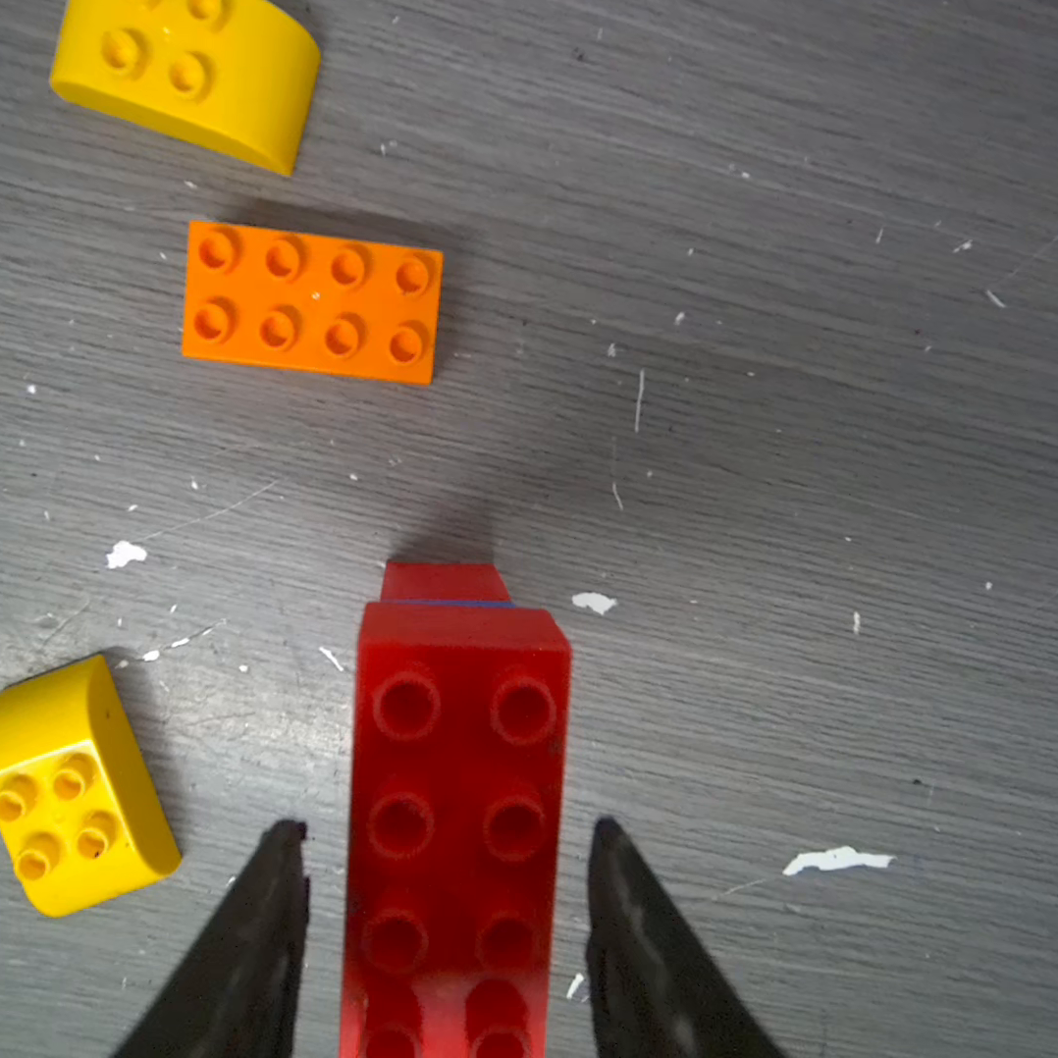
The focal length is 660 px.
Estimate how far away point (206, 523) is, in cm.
18.5
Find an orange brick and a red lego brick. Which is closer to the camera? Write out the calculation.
Orange brick: at (305, 303), depth ~ 16.2 cm
Red lego brick: at (462, 675), depth ~ 8.8 cm
Compare the depths: 8.8 < 16.2
Closer: red lego brick
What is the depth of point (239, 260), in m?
0.159
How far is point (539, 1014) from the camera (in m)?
0.089
